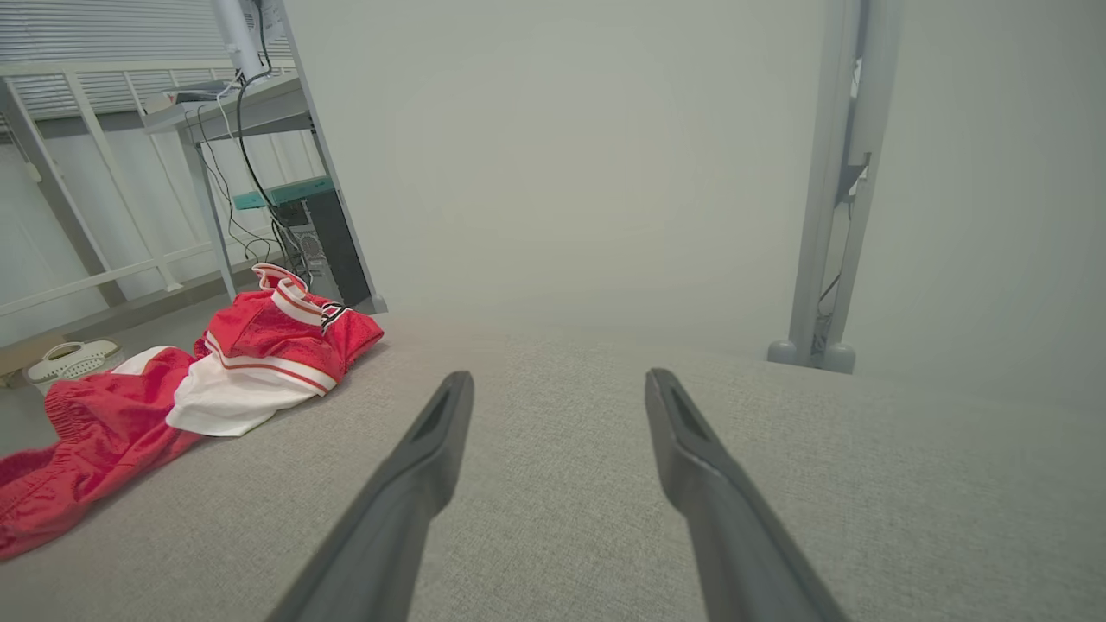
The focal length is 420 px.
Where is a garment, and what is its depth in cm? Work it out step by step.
Position in the image: (282, 344)
Edge pixels: (210, 322), (304, 399)
Apparent size = sqrt((304 - 210)**2 + (399 - 322)**2) = 122 px
True size ~ 11.0 cm
Distance = focal length * true size / apparent size = 420 * 11.0 / 122 = 37.9 cm
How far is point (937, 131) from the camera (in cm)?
45.8
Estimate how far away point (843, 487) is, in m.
0.233
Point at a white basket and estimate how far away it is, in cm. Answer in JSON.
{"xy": [93, 357], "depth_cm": 116.5}
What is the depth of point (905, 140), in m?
0.476
